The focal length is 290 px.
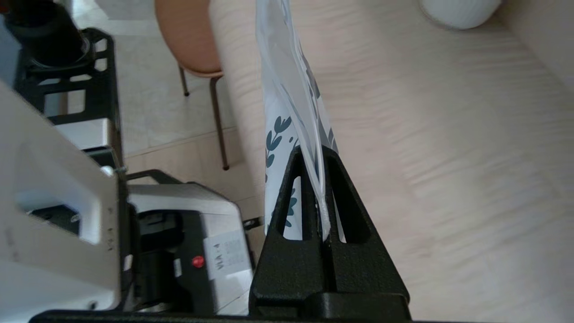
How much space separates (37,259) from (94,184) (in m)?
0.150

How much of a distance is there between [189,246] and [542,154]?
71.1 cm

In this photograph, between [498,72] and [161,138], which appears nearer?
[498,72]

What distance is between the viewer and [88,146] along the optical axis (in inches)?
17.09

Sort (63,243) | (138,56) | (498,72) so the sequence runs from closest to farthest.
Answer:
(63,243), (498,72), (138,56)

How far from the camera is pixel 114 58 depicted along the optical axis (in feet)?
1.779

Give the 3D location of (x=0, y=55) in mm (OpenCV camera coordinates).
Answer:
(-519, -191, 515)

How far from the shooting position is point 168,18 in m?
0.811

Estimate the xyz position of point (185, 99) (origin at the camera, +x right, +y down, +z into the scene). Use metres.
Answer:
(-0.469, -0.280, 1.291)

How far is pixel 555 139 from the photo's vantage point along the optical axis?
294 mm

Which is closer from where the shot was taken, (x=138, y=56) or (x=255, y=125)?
(x=255, y=125)

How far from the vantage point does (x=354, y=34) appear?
0.348 meters

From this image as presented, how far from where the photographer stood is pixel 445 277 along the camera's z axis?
22.9 centimetres

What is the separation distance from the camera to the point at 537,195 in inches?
10.46

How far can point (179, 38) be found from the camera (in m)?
0.770

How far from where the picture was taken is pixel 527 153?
0.286m

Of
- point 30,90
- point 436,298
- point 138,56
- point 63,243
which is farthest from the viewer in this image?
point 138,56

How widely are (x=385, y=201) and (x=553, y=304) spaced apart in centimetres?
14.5

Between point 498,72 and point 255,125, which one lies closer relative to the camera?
point 255,125

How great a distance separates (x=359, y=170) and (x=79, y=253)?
0.969ft

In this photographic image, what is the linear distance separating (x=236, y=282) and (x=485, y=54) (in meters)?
0.662

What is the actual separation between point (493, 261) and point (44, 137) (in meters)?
0.423

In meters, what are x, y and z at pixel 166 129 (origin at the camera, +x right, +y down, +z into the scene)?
(-0.521, -0.137, 1.216)
